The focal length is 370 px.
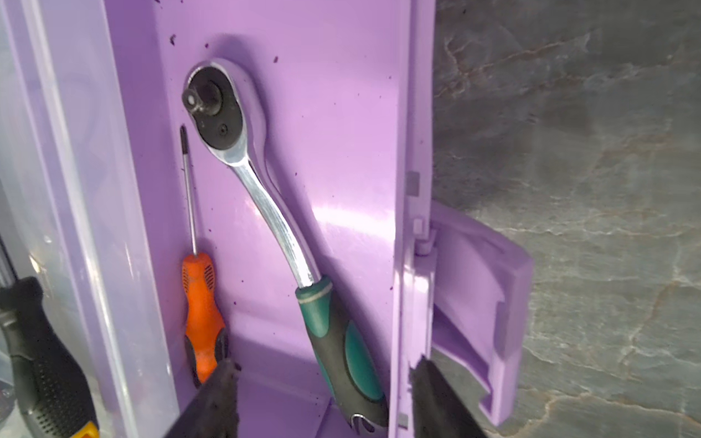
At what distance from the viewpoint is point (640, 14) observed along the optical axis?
132 millimetres

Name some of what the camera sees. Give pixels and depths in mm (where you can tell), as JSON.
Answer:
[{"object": "orange screwdriver", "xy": [204, 312], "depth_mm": 210}, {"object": "ratchet", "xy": [274, 210], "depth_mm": 174}, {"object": "latch", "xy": [477, 305]}]

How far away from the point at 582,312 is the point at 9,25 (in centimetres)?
22.9

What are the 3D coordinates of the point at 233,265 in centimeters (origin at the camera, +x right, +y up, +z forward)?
(-6.7, -2.4, 21.3)

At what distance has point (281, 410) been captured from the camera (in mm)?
227

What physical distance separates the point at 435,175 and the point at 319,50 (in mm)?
73

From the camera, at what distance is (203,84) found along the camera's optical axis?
14.9cm

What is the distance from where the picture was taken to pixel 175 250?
203 mm

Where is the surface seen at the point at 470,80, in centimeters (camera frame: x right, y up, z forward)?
(4.9, 5.4, 15.3)

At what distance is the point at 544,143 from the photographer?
0.513 feet

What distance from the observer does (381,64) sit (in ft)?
0.51

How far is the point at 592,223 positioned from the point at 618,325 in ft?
0.15

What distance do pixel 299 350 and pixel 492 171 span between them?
0.14 meters

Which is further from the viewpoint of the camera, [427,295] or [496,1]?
[496,1]

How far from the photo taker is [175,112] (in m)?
0.18

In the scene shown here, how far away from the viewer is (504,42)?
14.5 centimetres

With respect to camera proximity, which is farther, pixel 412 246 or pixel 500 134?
pixel 500 134

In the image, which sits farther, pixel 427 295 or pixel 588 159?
pixel 588 159
